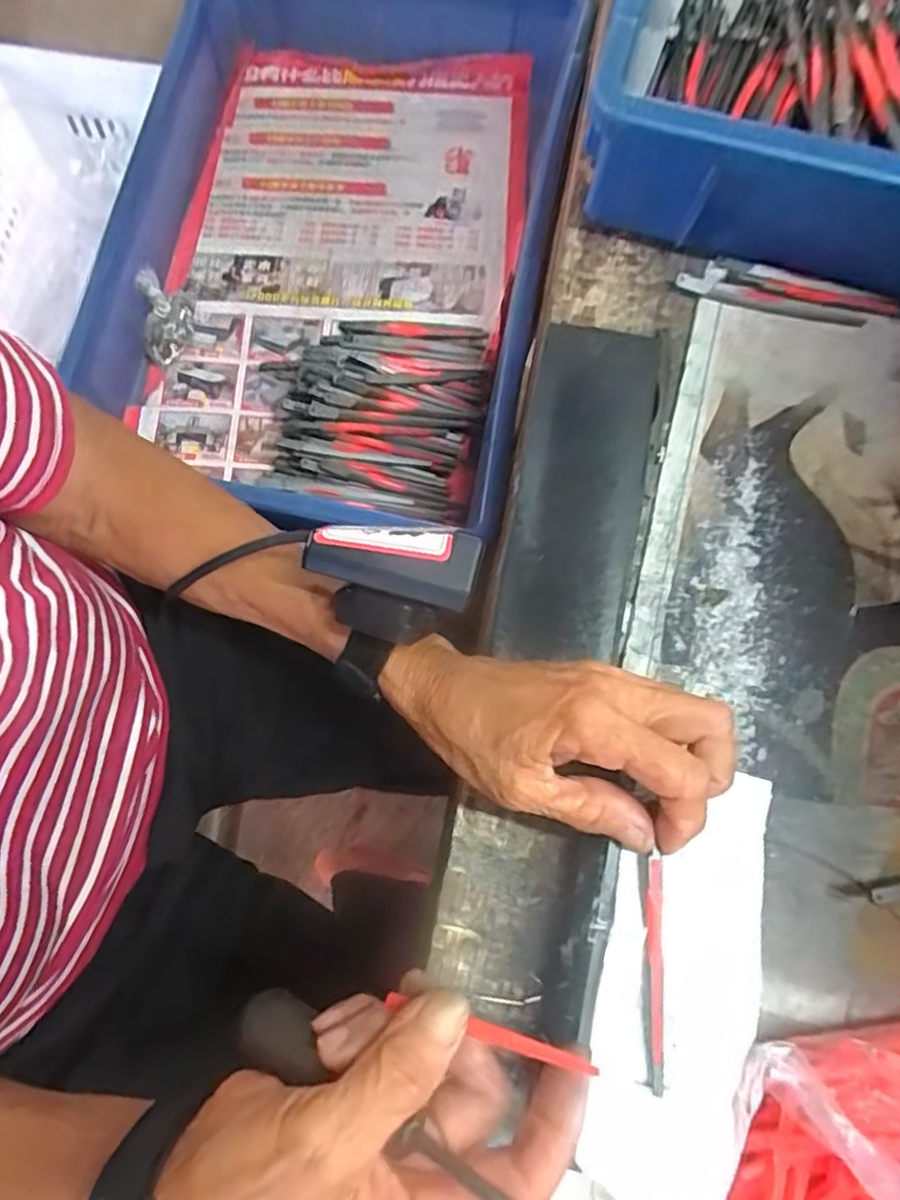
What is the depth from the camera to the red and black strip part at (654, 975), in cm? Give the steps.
Edge pixels: (654, 854), (653, 1092)
Physical span across the view: about 9.0 cm
Span in the image = sqrt((654 - 653)^2 + (1092 - 854)^2) = 238 px
Focal length: about 650 px
Depth = focal length * physical span / span in the image = 650 * 9.0 / 238 = 24.6 cm
